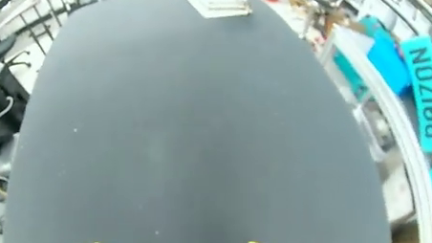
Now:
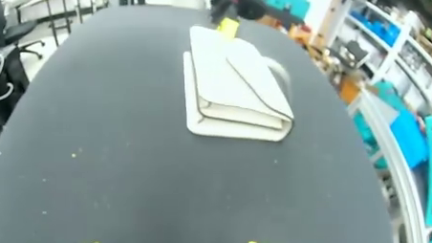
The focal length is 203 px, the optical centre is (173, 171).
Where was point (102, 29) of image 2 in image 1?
[78, 31]
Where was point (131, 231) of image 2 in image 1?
[122, 165]
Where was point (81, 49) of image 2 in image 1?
[65, 53]
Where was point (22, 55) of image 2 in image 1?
[11, 68]
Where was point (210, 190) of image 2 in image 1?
[173, 128]
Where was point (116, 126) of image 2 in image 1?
[102, 102]
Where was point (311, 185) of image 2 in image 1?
[262, 111]
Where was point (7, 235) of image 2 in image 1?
[40, 195]
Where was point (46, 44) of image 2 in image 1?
[31, 52]
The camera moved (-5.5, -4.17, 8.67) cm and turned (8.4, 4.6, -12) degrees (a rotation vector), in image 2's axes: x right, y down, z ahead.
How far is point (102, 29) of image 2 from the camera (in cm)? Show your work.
In image 1: (78, 31)
Lens distortion: too large to triangulate
Estimated depth ≈ 39.7 cm
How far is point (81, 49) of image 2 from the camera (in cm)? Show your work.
In image 1: (65, 53)
Lens distortion: too large to triangulate
Estimated depth ≈ 33.9 cm
